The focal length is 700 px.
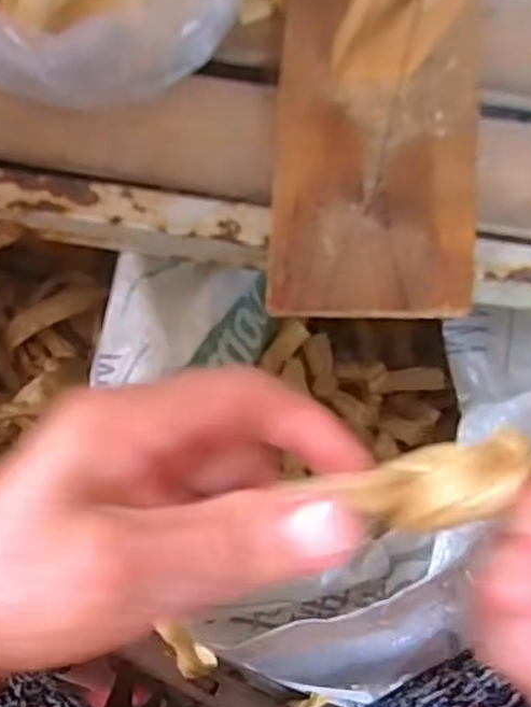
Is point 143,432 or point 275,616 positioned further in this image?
point 275,616

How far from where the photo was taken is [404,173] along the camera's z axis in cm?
38.3

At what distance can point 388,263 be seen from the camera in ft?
1.22

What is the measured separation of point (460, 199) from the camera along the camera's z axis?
38.2cm

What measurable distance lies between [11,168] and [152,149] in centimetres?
7.3

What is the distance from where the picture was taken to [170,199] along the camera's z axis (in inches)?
14.85

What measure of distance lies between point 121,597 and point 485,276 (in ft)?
0.97

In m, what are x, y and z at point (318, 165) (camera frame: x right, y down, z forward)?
(0.024, -0.091, 0.380)

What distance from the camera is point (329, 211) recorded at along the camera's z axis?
0.38 meters

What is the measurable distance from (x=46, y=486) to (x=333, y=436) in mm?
77

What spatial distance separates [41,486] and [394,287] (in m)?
0.24

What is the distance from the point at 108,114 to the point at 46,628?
29.8 centimetres

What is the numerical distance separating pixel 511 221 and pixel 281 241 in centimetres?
12.5

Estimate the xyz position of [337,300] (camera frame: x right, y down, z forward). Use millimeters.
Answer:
(34, -23, 364)

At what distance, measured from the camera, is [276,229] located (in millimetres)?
371

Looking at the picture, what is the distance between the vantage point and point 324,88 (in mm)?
388

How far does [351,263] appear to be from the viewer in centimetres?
36.9

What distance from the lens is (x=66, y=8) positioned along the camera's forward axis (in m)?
0.34

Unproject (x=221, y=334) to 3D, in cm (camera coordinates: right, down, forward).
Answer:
(-2.9, -0.9, 44.9)
